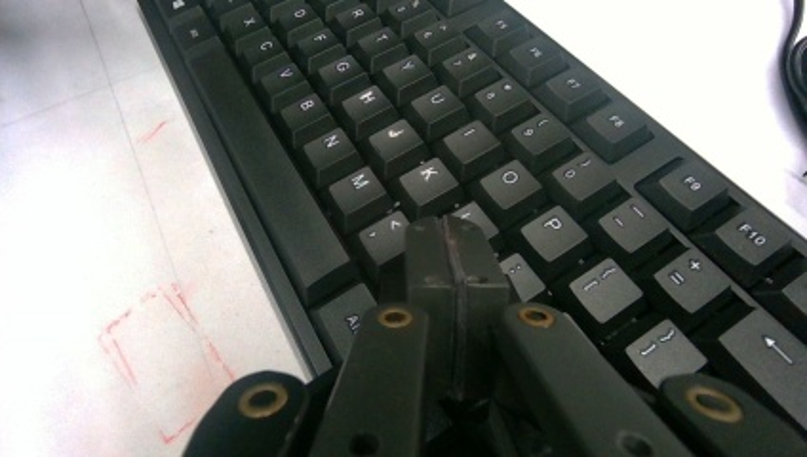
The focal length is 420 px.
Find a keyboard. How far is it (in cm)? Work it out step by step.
Location: (387, 113)
Edges: (210, 163), (797, 234)
Apparent span = √((797 − 210)² + (234 − 163)²) = 591 px
Real span ≈ 17.4 cm
Depth = focal length × real span / apparent span = 420 × 17.4 / 591 = 12.4 cm
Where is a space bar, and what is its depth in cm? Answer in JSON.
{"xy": [303, 238], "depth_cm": 11.9}
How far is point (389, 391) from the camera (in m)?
0.054
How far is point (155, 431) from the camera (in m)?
0.113
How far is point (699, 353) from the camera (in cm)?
9.4
